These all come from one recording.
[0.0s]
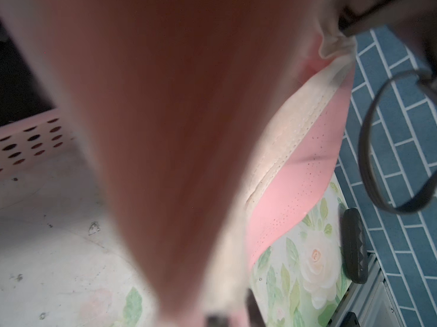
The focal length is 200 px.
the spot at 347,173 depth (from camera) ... 53 cm.
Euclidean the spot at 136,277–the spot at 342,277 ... 43 cm.
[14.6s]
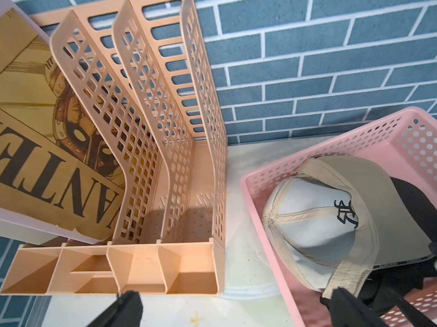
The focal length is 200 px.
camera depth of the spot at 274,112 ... 43 cm.
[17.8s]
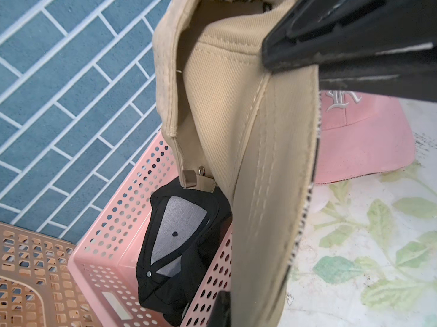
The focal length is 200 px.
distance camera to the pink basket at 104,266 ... 37 cm.
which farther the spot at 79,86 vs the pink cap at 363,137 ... The spot at 79,86.
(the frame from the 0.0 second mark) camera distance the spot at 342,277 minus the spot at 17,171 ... 21 cm.
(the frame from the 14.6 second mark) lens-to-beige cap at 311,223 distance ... 29 cm.
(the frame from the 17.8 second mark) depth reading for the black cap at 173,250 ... 27 cm.
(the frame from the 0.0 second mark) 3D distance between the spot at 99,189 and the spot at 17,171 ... 6 cm.
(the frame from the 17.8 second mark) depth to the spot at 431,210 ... 21 cm.
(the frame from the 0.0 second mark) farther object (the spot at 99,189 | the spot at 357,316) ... The spot at 357,316.
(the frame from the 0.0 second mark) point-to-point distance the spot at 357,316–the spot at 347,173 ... 33 cm.
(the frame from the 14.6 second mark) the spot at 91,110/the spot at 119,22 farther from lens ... The spot at 91,110.
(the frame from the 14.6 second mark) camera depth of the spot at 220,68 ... 36 cm.
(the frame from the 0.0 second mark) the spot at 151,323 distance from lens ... 20 cm.
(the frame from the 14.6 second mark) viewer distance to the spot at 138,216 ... 39 cm.
